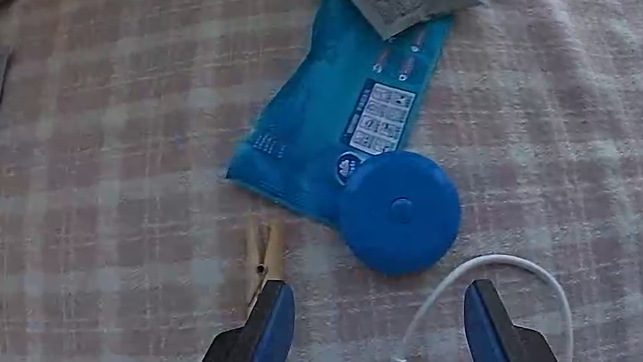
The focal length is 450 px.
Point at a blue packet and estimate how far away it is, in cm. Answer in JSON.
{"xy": [350, 104], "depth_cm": 18.3}
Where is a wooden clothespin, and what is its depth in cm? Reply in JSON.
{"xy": [264, 256], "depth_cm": 16.3}
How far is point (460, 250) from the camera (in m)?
0.172
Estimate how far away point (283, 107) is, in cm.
17.8
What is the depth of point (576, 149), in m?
0.191
